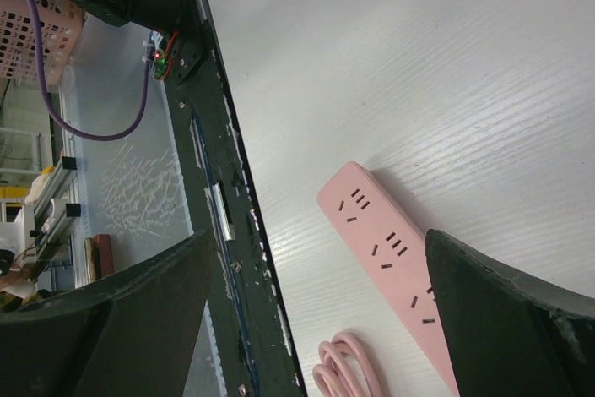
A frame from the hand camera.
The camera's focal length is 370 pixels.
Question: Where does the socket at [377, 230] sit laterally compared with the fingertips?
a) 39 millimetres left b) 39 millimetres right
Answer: b

